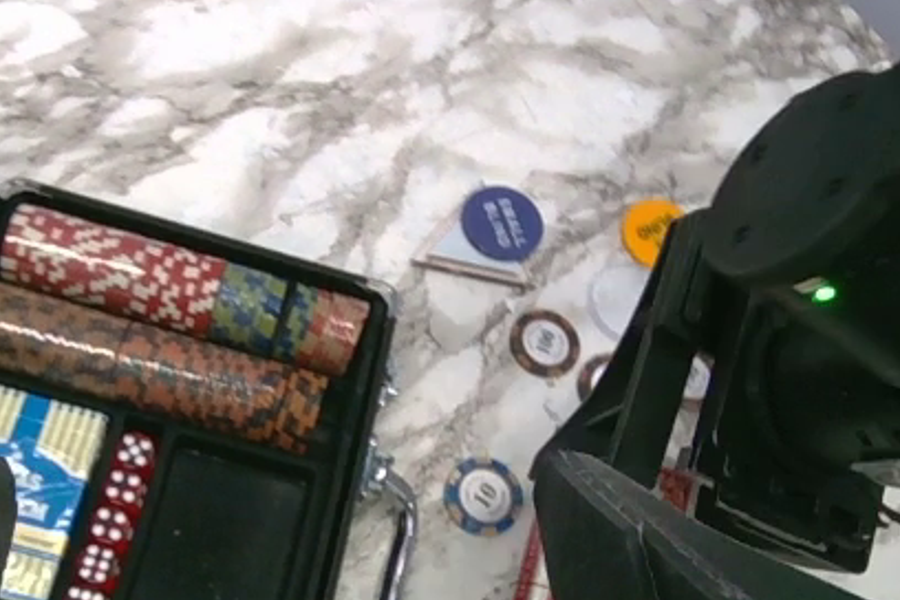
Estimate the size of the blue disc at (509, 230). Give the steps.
Real size ≈ 4.7 cm
Edge pixels: (473, 194), (531, 252)
Apparent size = √((531 − 473)² + (252 − 194)²) = 82 px
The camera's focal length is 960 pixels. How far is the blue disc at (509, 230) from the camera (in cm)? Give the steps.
Distance = focal length × real size ÷ apparent size = 960 × 4.7 ÷ 82 = 55.0 cm
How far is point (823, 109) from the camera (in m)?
0.222
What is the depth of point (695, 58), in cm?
63.3
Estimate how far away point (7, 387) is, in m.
0.437
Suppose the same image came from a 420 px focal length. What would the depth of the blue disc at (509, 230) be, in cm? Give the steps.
Distance = focal length × real size ÷ apparent size = 420 × 4.7 ÷ 82 = 24.1 cm
